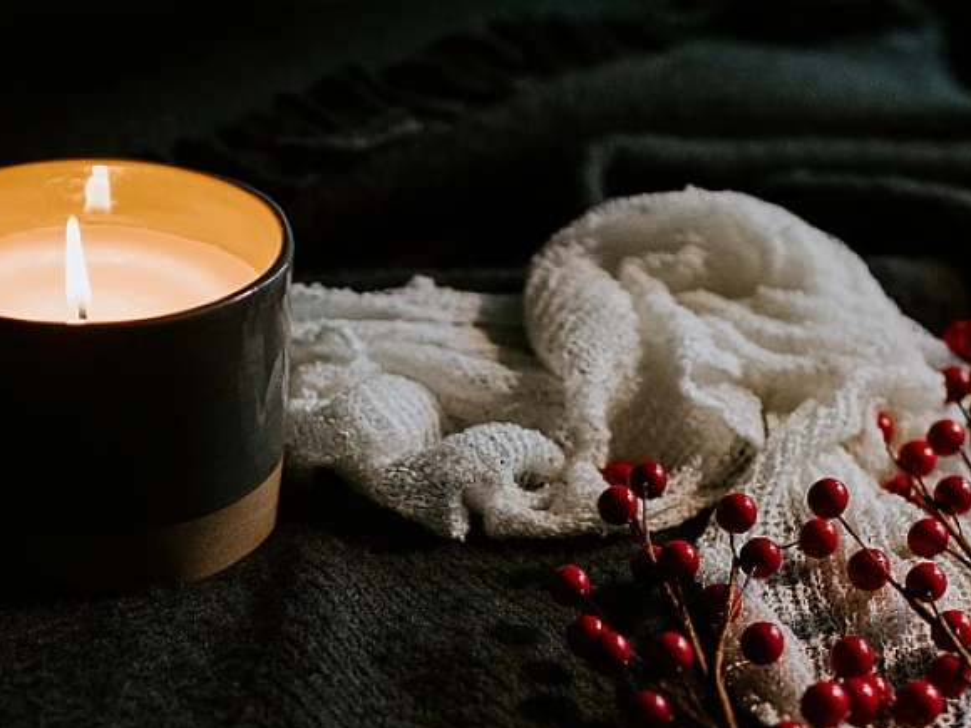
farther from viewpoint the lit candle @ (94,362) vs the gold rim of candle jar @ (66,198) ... The gold rim of candle jar
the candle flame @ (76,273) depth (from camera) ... 0.455 metres
